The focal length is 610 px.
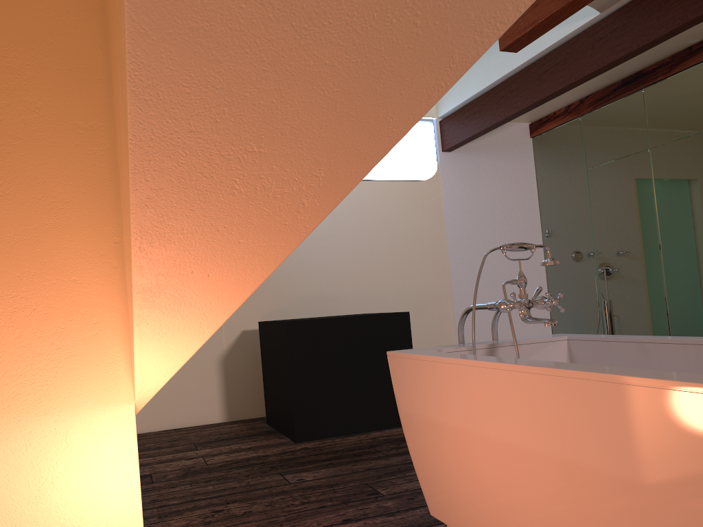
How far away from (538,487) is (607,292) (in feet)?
13.5

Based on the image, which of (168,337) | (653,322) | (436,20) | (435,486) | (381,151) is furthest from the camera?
(653,322)

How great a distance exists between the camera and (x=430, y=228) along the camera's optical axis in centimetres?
552

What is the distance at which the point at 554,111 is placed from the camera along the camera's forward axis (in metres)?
5.72

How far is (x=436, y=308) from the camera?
5.48 m

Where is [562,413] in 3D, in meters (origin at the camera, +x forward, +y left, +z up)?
(1.38, -0.48, -0.29)

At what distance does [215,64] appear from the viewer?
32.9 inches

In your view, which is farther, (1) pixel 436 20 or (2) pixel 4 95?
(2) pixel 4 95

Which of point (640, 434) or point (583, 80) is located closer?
point (640, 434)

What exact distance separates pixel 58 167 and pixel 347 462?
7.17ft

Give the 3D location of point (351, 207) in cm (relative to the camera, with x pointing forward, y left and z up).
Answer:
(526, 0, 69)

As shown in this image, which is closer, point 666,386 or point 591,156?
point 666,386

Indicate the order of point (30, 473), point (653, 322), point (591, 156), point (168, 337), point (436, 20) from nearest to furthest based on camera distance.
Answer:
point (436, 20)
point (168, 337)
point (30, 473)
point (653, 322)
point (591, 156)

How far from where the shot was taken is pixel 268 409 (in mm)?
4479

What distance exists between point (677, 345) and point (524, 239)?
408cm

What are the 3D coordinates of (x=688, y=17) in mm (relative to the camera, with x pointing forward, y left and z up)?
(3238, -1796, 1440)

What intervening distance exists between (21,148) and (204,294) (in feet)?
2.56

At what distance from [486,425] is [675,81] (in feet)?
13.0

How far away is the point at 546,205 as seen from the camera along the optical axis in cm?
588

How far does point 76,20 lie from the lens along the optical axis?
175 cm

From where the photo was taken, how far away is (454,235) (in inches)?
221

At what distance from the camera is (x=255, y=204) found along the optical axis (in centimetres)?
110

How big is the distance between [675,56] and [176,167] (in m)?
4.64
